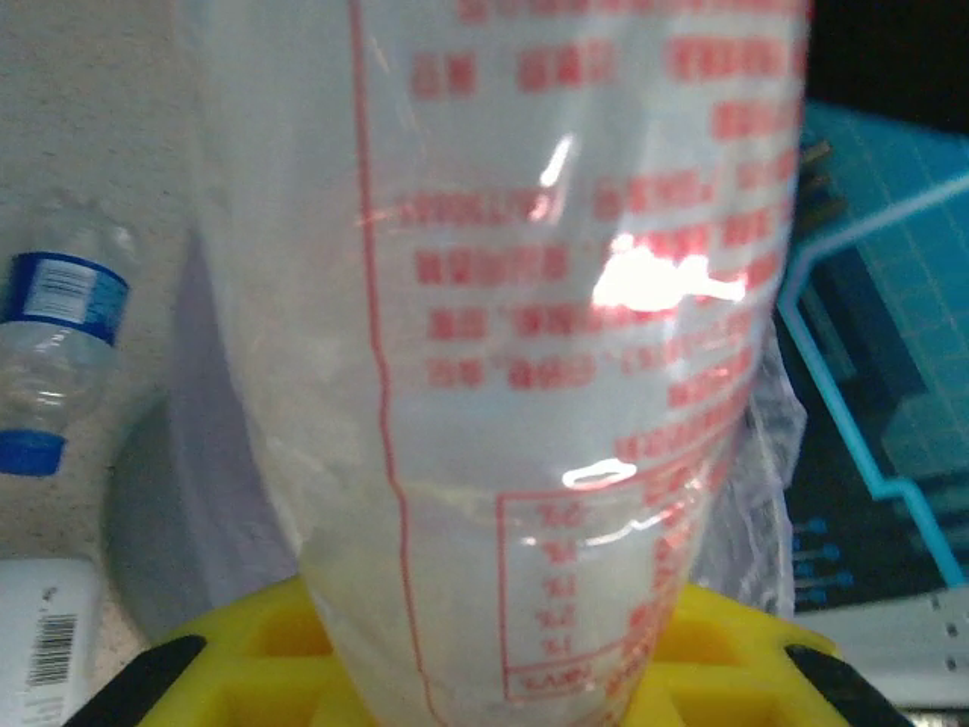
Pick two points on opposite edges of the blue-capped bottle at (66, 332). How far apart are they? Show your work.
Actual size ≈ 14.3 cm
Edge pixels: (62, 450), (72, 197)
Size in the image = √((72 − 62)² + (450 − 197)²) = 253 px
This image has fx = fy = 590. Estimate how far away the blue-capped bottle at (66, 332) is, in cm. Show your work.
Distance from the camera = focal length × actual size ÷ size in the image = 590 × 14.3 ÷ 253 = 33.3 cm
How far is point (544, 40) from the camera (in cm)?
4.3
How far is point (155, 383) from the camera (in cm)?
37.6
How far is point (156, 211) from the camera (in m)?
0.417
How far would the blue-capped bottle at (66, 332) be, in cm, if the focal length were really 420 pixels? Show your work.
Distance from the camera = focal length × actual size ÷ size in the image = 420 × 14.3 ÷ 253 = 23.7 cm
